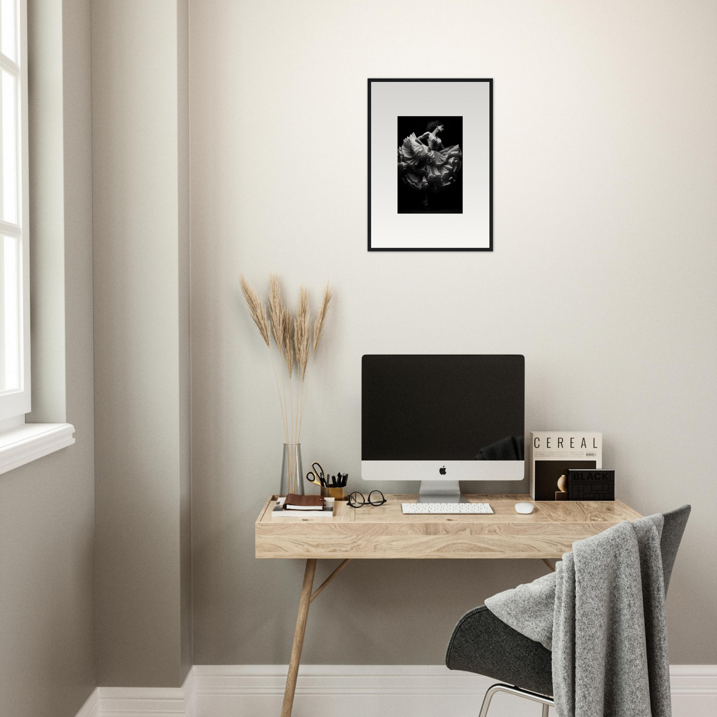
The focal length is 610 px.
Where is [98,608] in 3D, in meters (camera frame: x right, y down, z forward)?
(-0.88, 0.85, 2.08)

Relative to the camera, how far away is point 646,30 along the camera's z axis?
7.18 feet

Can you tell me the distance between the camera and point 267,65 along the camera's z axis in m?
2.19

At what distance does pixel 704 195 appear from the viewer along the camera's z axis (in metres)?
2.20

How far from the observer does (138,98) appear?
2.04 metres

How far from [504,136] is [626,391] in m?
1.02

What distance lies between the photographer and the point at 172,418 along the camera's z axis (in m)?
2.07

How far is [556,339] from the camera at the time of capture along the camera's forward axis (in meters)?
2.22

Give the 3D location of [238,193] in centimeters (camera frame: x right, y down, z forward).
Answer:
(-43, -60, 221)

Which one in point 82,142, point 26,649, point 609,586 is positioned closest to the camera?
point 609,586

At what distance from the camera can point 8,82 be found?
5.62 ft

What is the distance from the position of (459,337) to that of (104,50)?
154 cm

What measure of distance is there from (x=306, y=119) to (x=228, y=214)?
442mm

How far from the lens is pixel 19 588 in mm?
1582

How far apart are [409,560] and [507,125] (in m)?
1.62

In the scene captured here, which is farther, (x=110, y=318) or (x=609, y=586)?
(x=110, y=318)

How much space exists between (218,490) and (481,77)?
177 cm

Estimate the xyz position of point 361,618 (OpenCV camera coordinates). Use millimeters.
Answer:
(13, 949, 2240)

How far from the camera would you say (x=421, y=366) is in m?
2.04

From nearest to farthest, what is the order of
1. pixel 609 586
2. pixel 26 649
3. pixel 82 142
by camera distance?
pixel 609 586, pixel 26 649, pixel 82 142

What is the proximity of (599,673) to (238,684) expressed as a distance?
1418mm

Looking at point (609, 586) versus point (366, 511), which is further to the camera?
point (366, 511)

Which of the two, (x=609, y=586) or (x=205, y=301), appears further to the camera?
(x=205, y=301)
